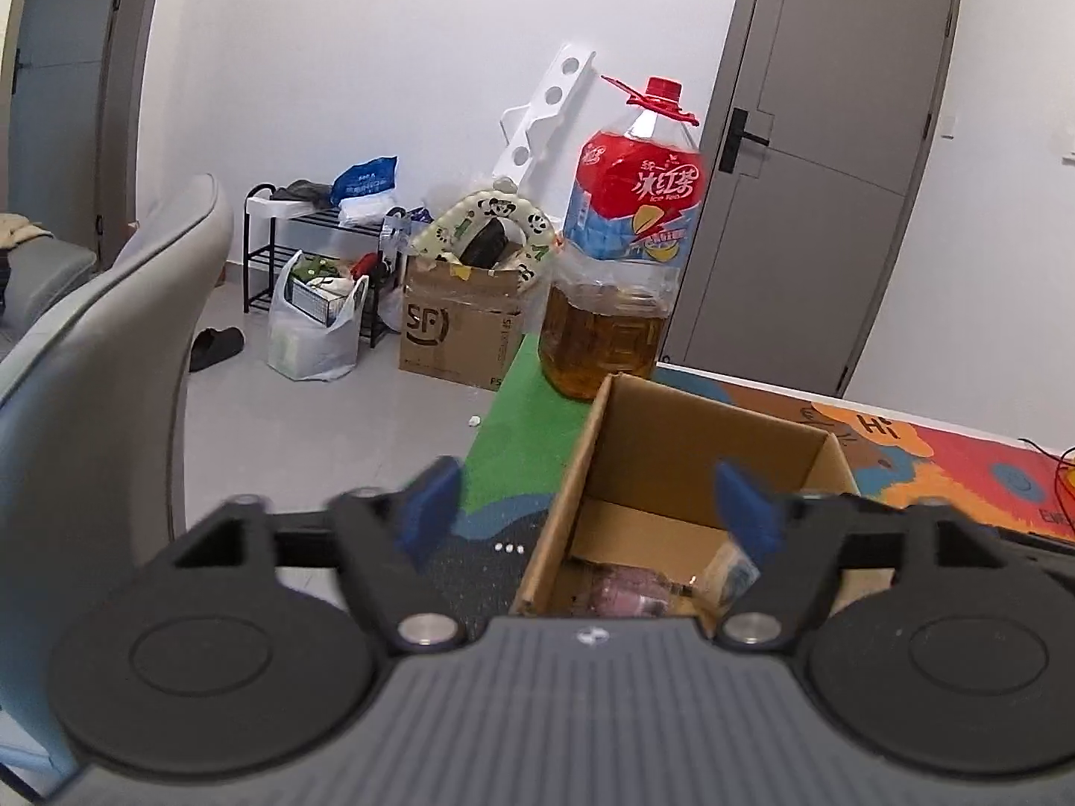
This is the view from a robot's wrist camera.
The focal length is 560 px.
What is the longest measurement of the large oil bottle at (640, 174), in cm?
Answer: 29.3 centimeters or so.
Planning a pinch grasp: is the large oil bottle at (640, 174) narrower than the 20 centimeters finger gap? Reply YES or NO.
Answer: YES.
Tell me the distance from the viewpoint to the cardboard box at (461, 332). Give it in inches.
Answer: About 69.5 inches.
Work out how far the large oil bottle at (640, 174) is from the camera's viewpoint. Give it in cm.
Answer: Roughly 43.5 centimeters.
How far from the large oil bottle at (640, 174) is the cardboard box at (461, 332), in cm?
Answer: roughly 141.3 centimeters
